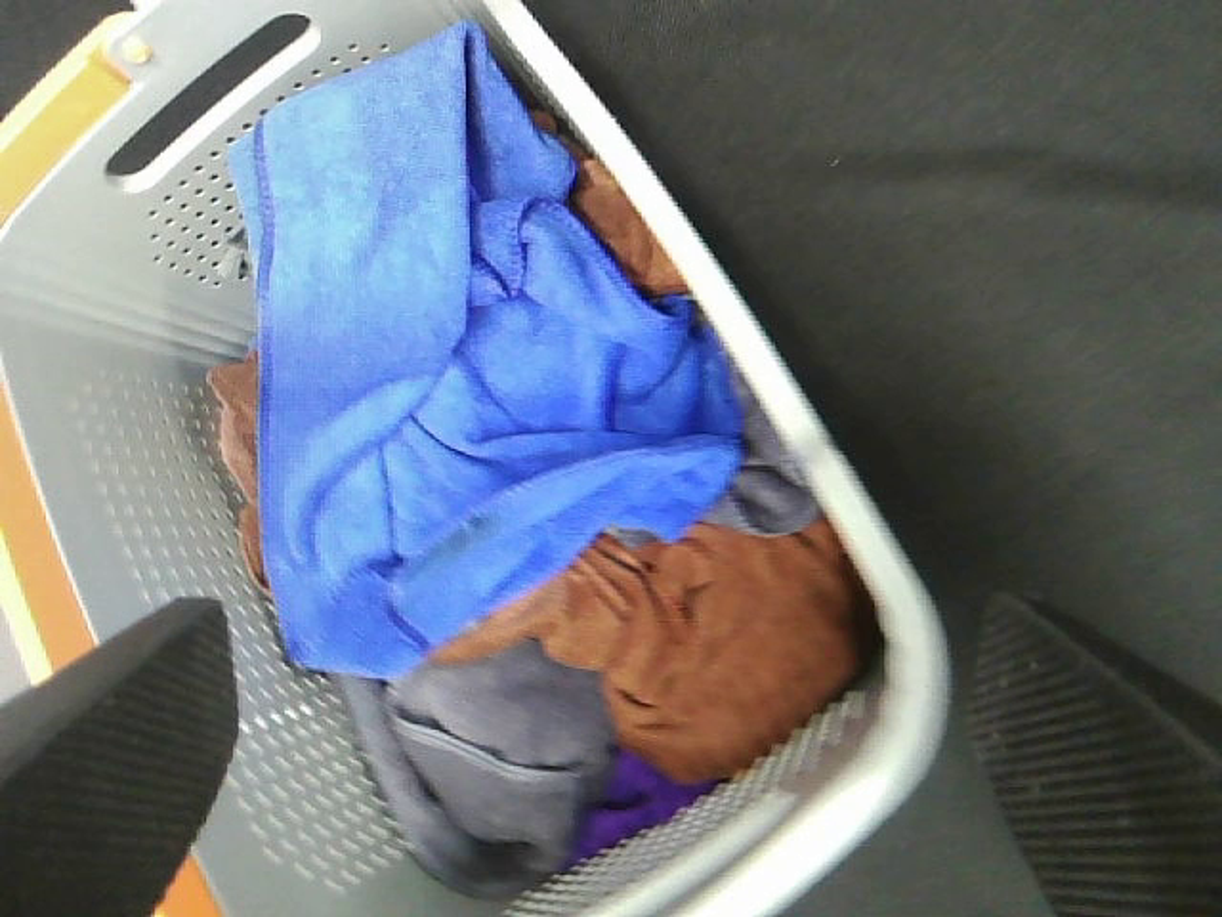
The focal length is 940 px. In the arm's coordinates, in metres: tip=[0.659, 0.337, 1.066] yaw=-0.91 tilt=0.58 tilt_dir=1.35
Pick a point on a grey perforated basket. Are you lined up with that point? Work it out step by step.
Grey perforated basket: at (841, 509)
Where the gripper would land: (872, 540)
Error right in the picture ≈ 0.009 m (as if seen from straight overhead; perspective puts the point's pixel left of the landing spot)
Error up in the picture ≈ 0.017 m
Picture right, in the arm's axes = (cos(yaw), sin(yaw)) = (cos(-0.91), sin(-0.91)) = (0.614, -0.790)
Picture up, in the arm's axes = (-sin(yaw), cos(yaw)) = (0.790, 0.614)
Move = error right * picture right + error up * picture up = 0.009 * (0.614, -0.790) + 0.017 * (0.790, 0.614) = (0.019, 0.003) m
New position = tip + move = (0.659, 0.337) + (0.019, 0.003) = (0.678, 0.340) m
Length of the move = sqrt(0.019^2 + 0.003^2) = 0.019 m
Lined up (within 0.02 m)? 0.019 < 0.02, so yes
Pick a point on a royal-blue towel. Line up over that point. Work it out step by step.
Royal-blue towel: at (447, 363)
Where the gripper would land: (872, 540)
Error right in the picture ≈ -0.174 m
Error up in the picture ≈ 0.077 m
Picture right, in the arm's axes = (cos(yaw), sin(yaw)) = (cos(-0.91), sin(-0.91)) = (0.614, -0.790)
Picture up, in the arm's axes = (-sin(yaw), cos(yaw)) = (0.790, 0.614)
Move = error right * picture right + error up * picture up = -0.174 * (0.614, -0.790) + 0.077 * (0.790, 0.614) = (-0.046, 0.185) m
New position = tip + move = (0.659, 0.337) + (-0.046, 0.185) = (0.613, 0.522) m
Length of the move = sqrt((-0.046)^2 + 0.185^2) = 0.191 m
Lined up before the move (within 0.02 m)? 0.191 >= 0.02, so no
